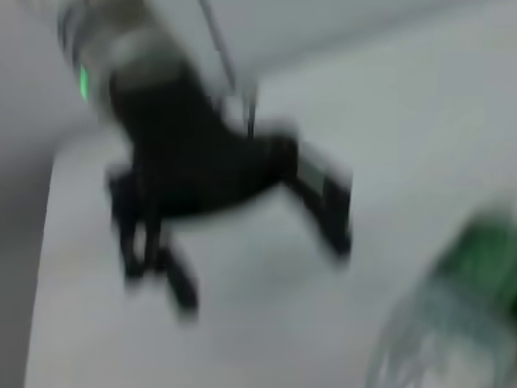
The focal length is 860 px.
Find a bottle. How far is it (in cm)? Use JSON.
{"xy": [453, 339], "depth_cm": 39.8}
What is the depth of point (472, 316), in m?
0.404
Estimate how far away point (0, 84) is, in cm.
83.7
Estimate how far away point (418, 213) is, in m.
0.587
